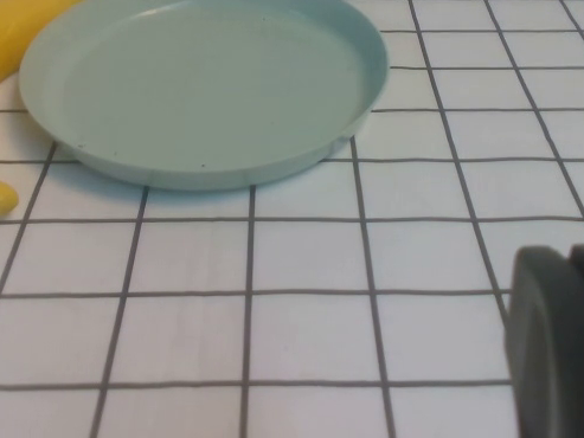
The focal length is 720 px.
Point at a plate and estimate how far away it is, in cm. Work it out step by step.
Position in the image: (188, 79)
Edges: (19, 81), (384, 81)
Size in the image = 384 − 19 = 365 px
Physical size ≈ 18.5 cm
Distance from the camera = focal length × physical size / size in the image = 720 × 18.5 / 365 = 36.5 cm
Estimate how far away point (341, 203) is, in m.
0.322
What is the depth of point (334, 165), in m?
0.343
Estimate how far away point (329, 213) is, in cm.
31.7
